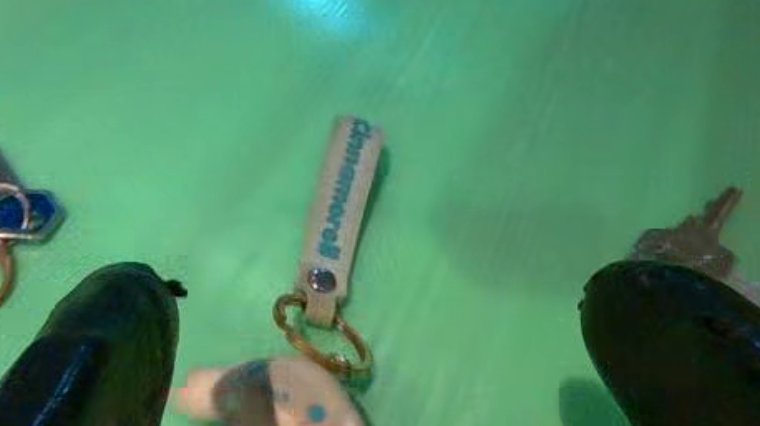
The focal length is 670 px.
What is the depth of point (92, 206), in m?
0.194
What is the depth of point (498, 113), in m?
0.229
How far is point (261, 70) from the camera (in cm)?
23.8
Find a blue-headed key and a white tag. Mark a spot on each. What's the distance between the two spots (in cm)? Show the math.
Blue-headed key: pixel (5, 214), depth ≈ 18.8 cm
White tag: pixel (334, 229), depth ≈ 18.7 cm
Difference in the image plane ≈ 9.2 cm
Depth difference = 18.8 - 18.7 = 0.1 cm
Total distance = √(difference in the image plane² + depth difference²) = √(9.2² + 0.1²) = 9.2 cm
